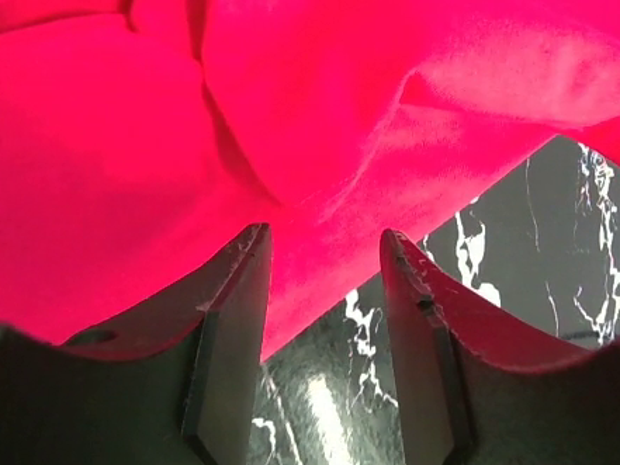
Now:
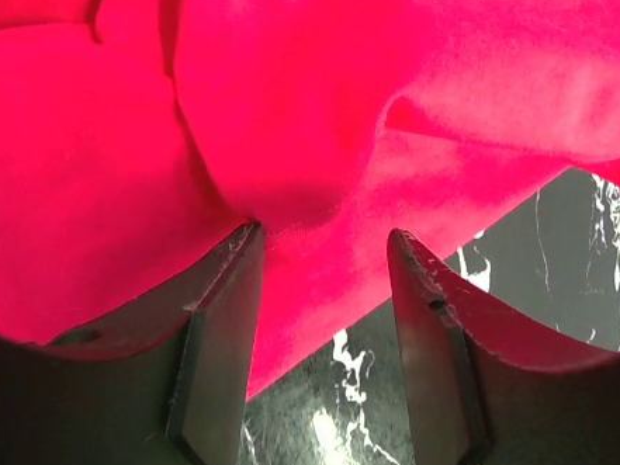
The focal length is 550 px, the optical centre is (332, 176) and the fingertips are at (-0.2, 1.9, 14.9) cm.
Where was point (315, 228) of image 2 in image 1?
[329, 198]
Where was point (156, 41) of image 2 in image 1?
[185, 29]
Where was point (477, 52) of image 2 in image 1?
[478, 31]
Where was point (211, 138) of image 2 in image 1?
[235, 116]
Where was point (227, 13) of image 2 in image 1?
[249, 2]
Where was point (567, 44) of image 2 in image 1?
[552, 22]
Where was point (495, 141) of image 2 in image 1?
[493, 112]
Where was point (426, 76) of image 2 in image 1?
[437, 53]
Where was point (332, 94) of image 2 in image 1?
[343, 73]
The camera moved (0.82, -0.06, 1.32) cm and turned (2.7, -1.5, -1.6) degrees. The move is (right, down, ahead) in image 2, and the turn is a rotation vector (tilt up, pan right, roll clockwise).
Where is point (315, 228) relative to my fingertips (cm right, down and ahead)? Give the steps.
Same point in image 1: (329, 198)
Lens distortion: small
With the camera's turn undone = (329, 198) rotated by (-2.7, 1.5, 1.6) degrees = (342, 224)
Parallax in x = 342 - 315 = 27 px
Pixels from centre = 342 - 332 = 10 px
Depth = (focal length * move right - pixels from centre * move ahead) / parallax = (550 * 0.82 - 10 * 1.32) / 27 = (451 - 13.2) / 27 = 437.8 / 27 = 16.2 cm
Right of the camera = (x - centre x) * depth / focal length = (315 - 332) * 16.2 / 550 = -0.5 cm
Down from the camera = (y - centre y) * depth / focal length = (228 - 176) * 16.2 / 550 = 1.5 cm
From the fingertips = (right, down, depth) - fingertips = (-0.5, 1.5, 16.2) - (-0.2, 1.9, 14.9) = (-0.3, -0.4, 1.3) cm
Between the fingers? maybe
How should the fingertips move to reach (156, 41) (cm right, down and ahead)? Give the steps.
Same point in image 1: (185, 29)
Lens distortion: small
With the camera's turn undone = (185, 29) rotated by (-2.7, 1.5, 1.6) degrees = (206, 54)
Parallax in x = 206 - 156 = 50 px
Pixels from centre = 206 - 332 = -126 px
Depth = (focal length * move right - pixels from centre * move ahead) / parallax = (550 * 0.82 - (-126) * 1.32) / 50 = (451 - (-166.32)) / 50 = 617.32 / 50 = 12.3 cm
Right of the camera = (x - centre x) * depth / focal length = (156 - 332) * 12.3 / 550 = -3.9 cm
Down from the camera = (y - centre y) * depth / focal length = (41 - 176) * 12.3 / 550 = -3.0 cm
From the fingertips = (right, down, depth) - fingertips = (-3.9, -3.0, 12.3) - (-0.2, 1.9, 14.9) = (-3.7, -4.9, -2.6) cm
Between the fingers? no
